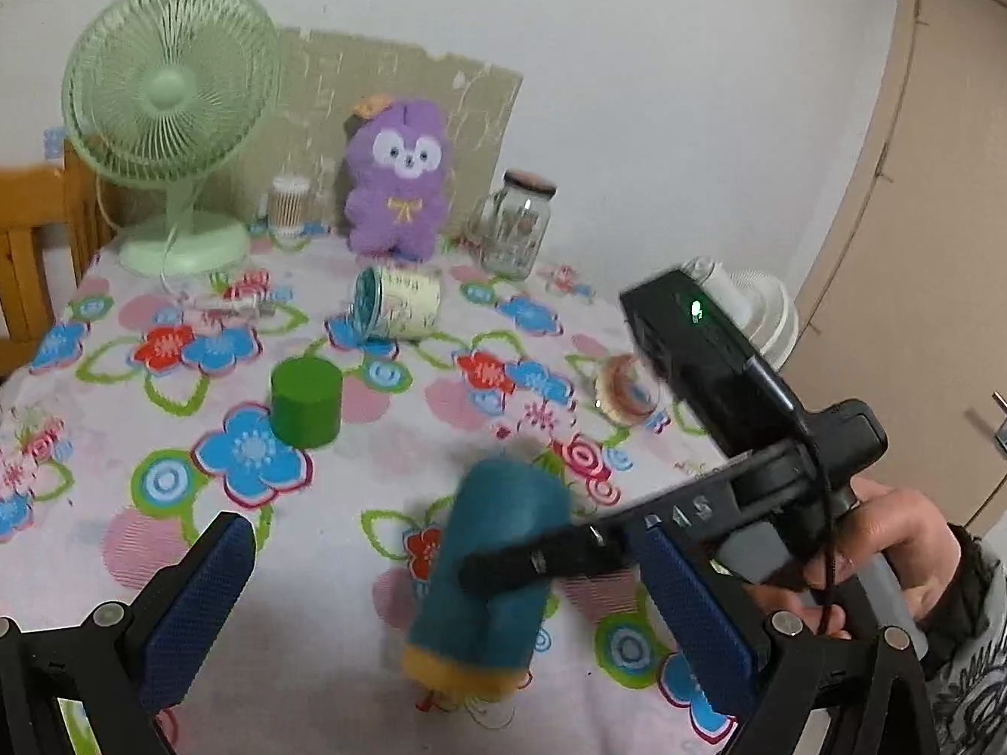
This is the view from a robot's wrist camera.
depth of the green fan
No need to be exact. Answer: 12 inches
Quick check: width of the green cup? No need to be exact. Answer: 2 inches
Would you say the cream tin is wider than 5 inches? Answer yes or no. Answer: no
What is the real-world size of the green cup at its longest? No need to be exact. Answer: 3 inches
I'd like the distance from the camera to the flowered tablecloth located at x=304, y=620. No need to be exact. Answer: 9 inches
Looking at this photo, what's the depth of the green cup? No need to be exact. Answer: 11 inches
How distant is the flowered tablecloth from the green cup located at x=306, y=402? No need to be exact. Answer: 5 inches
